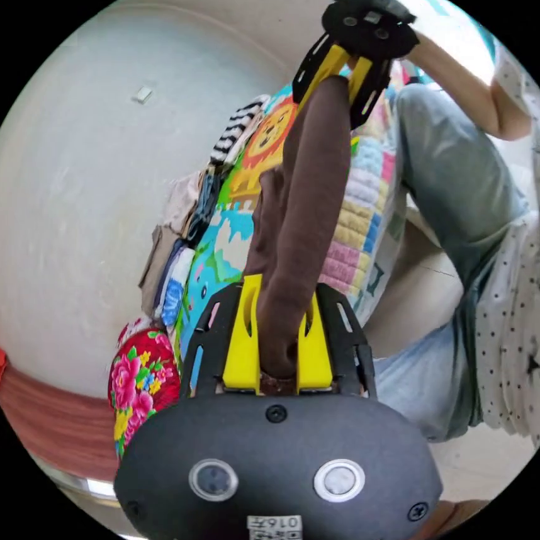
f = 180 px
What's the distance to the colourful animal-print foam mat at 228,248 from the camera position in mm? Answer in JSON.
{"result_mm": 650}
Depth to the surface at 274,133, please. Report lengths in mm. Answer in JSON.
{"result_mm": 627}
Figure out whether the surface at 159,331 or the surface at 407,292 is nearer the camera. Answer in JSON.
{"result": "surface at 407,292"}
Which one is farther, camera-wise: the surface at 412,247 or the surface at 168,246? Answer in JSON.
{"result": "surface at 168,246"}
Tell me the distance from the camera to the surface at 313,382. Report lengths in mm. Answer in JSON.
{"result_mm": 58}
